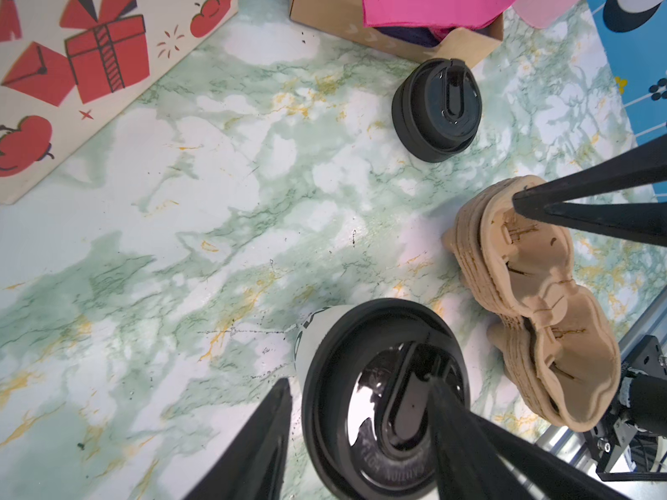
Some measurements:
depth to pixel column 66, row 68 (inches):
6.2
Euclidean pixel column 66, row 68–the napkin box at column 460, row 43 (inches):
12.0
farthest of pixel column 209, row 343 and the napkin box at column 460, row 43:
napkin box at column 460, row 43
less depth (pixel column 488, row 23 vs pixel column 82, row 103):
pixel column 82, row 103
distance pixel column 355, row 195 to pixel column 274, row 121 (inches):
3.6
